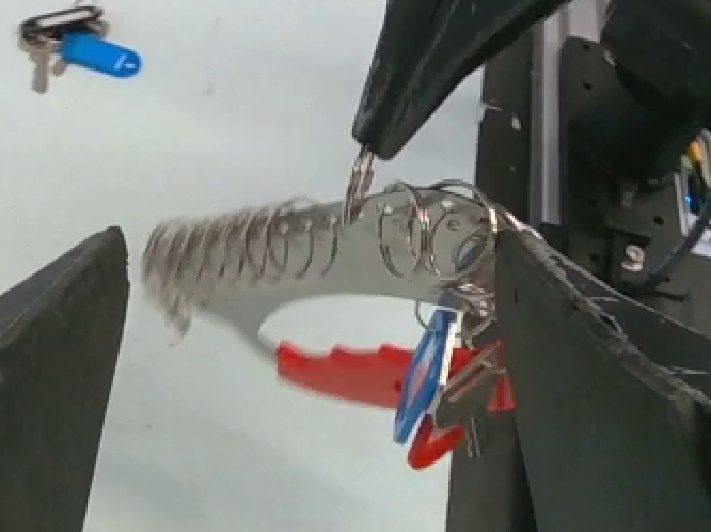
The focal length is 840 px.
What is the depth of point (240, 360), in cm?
38.4
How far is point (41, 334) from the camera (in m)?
0.103
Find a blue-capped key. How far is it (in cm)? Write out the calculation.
Location: (88, 52)
Opposite edges: (61, 44), (139, 65)
Apparent span = sqrt((139 - 61)^2 + (65 - 44)^2) = 81 px
Physical span: about 4.7 cm
Depth = focal length * physical span / apparent span = 840 * 4.7 / 81 = 48.7 cm
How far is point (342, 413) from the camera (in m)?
0.377
